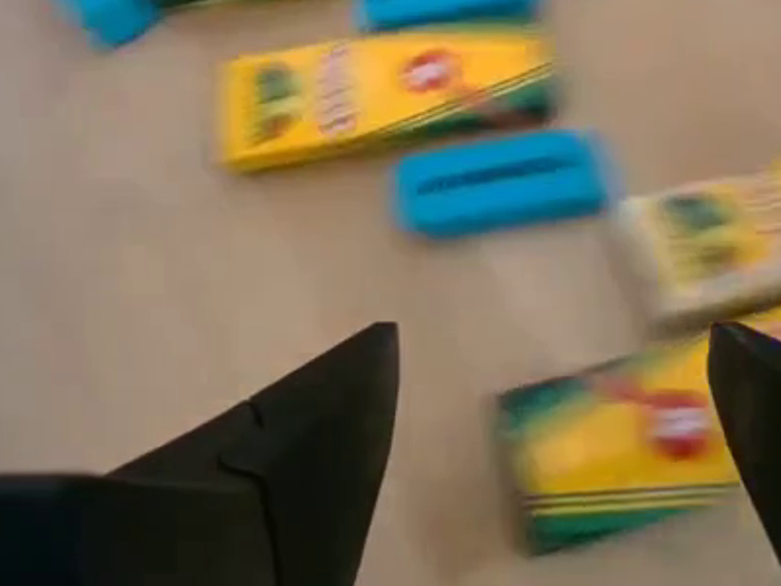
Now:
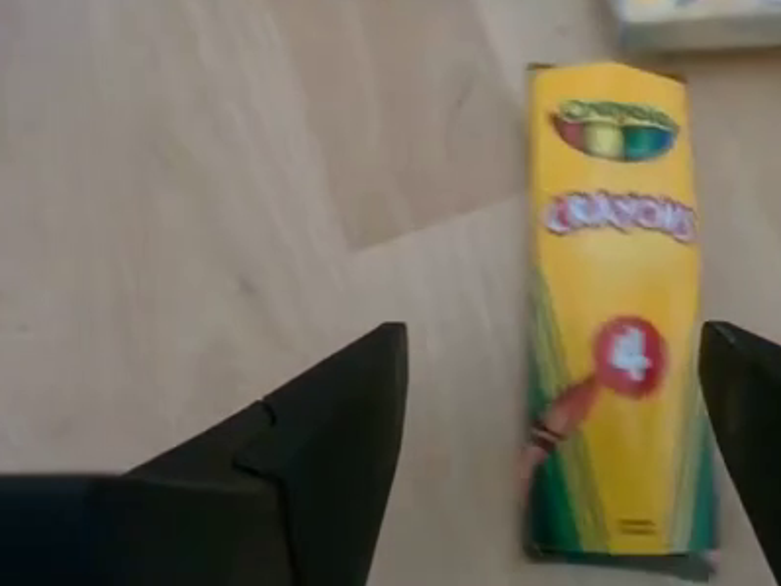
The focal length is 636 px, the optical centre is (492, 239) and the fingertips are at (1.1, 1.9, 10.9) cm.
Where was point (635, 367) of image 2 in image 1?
out of view
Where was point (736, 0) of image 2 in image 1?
[762, 273]
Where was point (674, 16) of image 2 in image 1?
[705, 299]
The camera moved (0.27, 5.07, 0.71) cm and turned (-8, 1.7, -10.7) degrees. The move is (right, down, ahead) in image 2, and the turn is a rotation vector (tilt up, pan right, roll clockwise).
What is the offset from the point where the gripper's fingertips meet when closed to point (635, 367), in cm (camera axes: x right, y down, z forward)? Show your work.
In image 1: out of view, so can't triangulate
Estimated depth ≈ 12.0 cm
Right of the camera = (x − centre x) × depth ÷ focal length = (635 − 492) × 12.0 ÷ 636 = 2.7 cm
Down from the camera = (y − centre y) × depth ÷ focal length = (367 − 239) × 12.0 ÷ 636 = 2.4 cm
From the fingertips = (right, down, depth) − fingertips = (2.7, 2.4, 12.0) − (1.1, 1.9, 10.9) = (1.6, 0.5, 1.1) cm
Between the fingers? maybe
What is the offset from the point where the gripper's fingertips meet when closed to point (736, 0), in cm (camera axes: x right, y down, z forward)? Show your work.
In image 1: (762, 273)
Lens distortion: small
With the camera's turn undone = (762, 273) rotated by (8, -1.7, 10.7) degrees = (737, 232)
Disparity in y = 232 − 0 = 232 px
Pixels from centre = 232 − 239 = -7 px
Depth = (focal length × move down − pixels from centre × move ahead) ÷ disparity = (636 × 5.07 − (-7) × 0.71) ÷ 232 = (3224.52 − (-4.97)) ÷ 232 = 3229.49 ÷ 232 = 13.9 cm
Right of the camera = (x − centre x) × depth ÷ focal length = (736 − 492) × 13.9 ÷ 636 = 5.3 cm
Down from the camera = (y − centre y) × depth ÷ focal length = (0 − 239) × 13.9 ÷ 636 = -5.2 cm
From the fingertips = (right, down, depth) − fingertips = (5.3, -5.2, 13.9) − (1.1, 1.9, 10.9) = (4.2, -7.1, 3.0) cm
Between the fingers? no
